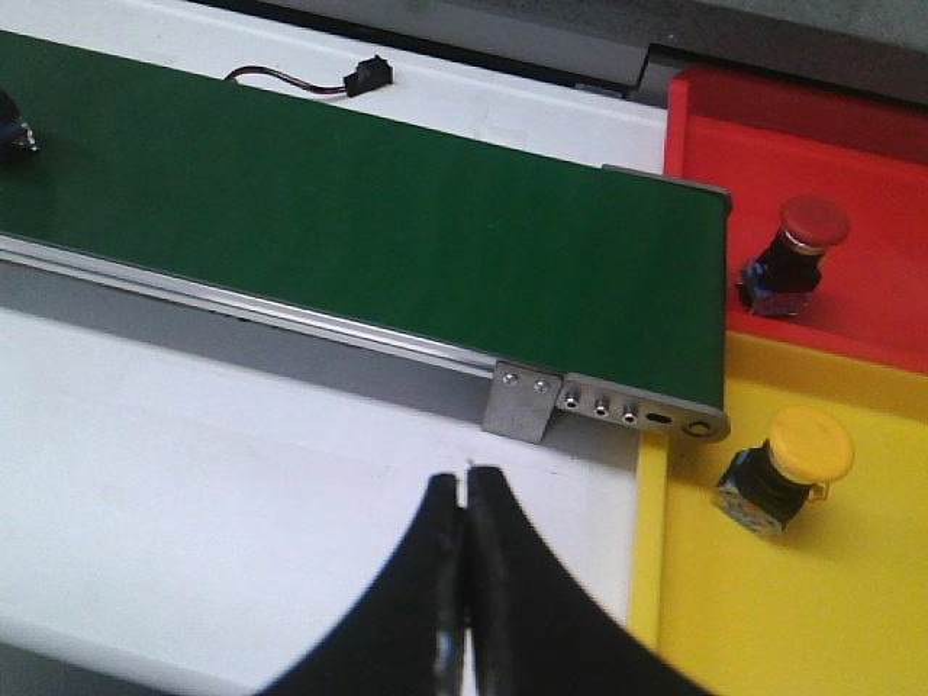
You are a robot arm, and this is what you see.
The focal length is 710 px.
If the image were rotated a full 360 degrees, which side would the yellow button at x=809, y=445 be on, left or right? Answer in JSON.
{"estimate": "right"}
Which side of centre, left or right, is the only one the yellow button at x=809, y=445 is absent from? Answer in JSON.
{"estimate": "left"}
